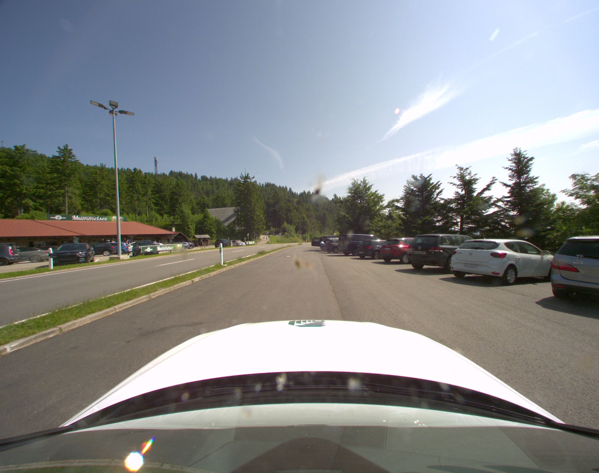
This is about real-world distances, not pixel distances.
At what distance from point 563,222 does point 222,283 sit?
1771cm

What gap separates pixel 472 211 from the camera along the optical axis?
18.0 m

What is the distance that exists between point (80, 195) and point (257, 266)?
91.1m

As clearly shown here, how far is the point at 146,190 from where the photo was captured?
79.2 m

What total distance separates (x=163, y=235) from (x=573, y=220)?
194ft

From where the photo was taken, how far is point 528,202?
1754cm

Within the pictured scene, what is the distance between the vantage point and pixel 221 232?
6691cm

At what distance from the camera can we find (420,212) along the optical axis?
69.3ft

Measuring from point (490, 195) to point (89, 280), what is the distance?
82.0 feet

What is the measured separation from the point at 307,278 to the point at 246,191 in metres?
67.0

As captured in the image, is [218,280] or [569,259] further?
[218,280]

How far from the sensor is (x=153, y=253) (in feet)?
70.5

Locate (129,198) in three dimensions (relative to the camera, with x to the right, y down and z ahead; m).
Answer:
(-59.26, -12.18, 76.06)

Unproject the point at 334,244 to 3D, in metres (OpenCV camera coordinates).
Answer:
(3.12, 0.96, 22.34)

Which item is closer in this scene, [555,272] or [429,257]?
[555,272]

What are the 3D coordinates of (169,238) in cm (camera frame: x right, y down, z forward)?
(-2984, 78, 4980)

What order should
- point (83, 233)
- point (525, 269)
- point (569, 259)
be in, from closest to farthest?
point (569, 259) → point (525, 269) → point (83, 233)

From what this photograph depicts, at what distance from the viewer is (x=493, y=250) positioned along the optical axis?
731 cm

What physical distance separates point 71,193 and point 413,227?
9141cm

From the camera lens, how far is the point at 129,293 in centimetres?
562

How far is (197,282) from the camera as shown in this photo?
7887mm

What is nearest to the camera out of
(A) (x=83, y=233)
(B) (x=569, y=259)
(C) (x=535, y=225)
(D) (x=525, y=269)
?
(B) (x=569, y=259)

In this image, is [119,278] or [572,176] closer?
[119,278]
